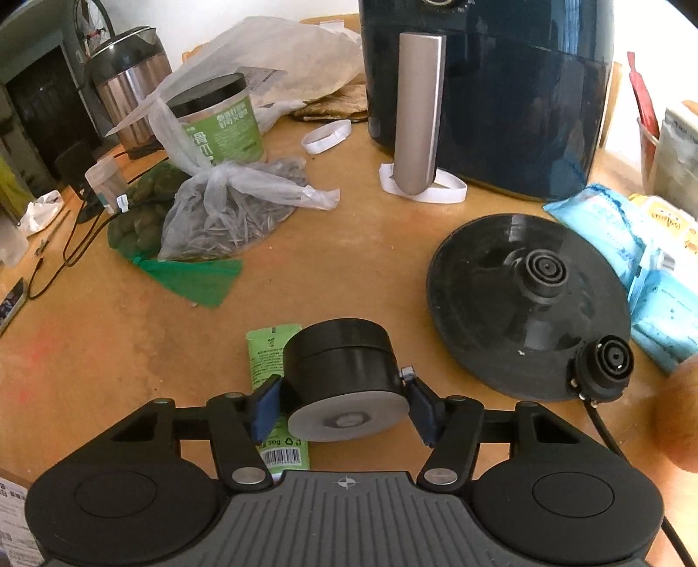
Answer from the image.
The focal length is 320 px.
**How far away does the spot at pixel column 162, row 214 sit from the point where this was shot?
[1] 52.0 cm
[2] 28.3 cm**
[2]

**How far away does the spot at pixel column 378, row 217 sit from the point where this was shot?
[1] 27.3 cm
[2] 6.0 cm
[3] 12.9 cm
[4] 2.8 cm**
[1]

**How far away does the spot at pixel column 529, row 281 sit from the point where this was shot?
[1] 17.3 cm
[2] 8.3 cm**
[1]

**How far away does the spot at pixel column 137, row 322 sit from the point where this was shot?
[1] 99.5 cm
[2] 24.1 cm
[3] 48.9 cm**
[2]

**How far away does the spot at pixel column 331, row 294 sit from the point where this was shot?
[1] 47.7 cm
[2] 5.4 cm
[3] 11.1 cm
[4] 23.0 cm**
[4]

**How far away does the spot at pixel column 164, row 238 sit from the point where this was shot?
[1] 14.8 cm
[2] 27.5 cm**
[2]

